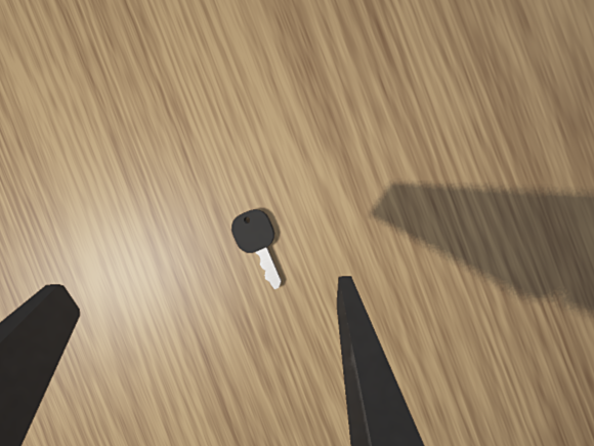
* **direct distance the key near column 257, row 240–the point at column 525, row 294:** 14.4 centimetres
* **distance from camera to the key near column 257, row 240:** 19.4 centimetres
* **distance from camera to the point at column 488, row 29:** 16.0 centimetres
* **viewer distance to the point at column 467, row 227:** 16.9 centimetres
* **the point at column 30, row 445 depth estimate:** 25.5 centimetres
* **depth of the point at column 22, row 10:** 22.4 centimetres
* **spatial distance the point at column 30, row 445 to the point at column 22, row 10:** 30.9 centimetres
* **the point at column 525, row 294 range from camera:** 16.5 centimetres
